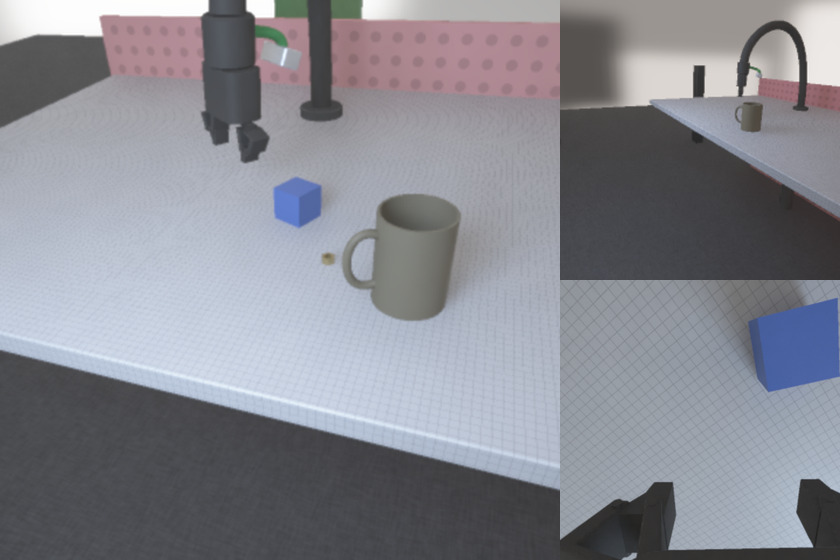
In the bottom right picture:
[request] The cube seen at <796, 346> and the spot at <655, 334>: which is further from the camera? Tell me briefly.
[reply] The more distant is the spot at <655, 334>.
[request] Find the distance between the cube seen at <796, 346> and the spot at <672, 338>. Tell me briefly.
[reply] approx 100 mm
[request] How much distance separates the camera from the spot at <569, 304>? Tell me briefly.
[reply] The camera is 185 mm from the spot at <569, 304>.
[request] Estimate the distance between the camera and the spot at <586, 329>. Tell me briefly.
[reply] 191 mm or so.
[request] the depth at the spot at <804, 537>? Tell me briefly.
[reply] About 256 mm.
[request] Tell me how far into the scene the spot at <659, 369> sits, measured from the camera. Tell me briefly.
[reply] 198 mm, roughly.
